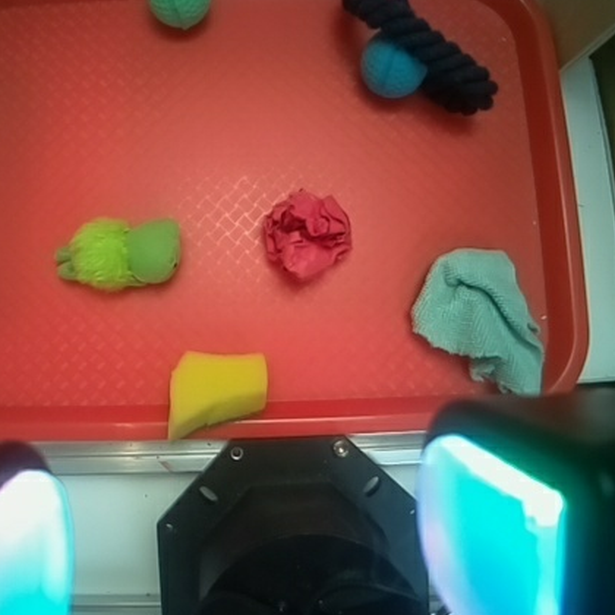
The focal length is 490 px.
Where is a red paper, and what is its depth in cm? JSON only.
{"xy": [308, 233], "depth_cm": 26.2}
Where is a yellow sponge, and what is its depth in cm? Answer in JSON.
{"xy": [217, 390], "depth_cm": 27.3}
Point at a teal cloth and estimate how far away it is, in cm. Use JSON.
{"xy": [481, 318], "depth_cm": 27.7}
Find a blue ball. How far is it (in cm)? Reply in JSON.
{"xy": [393, 66], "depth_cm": 28.3}
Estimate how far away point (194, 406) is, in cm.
27.0
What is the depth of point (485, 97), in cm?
27.9
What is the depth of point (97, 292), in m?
0.30
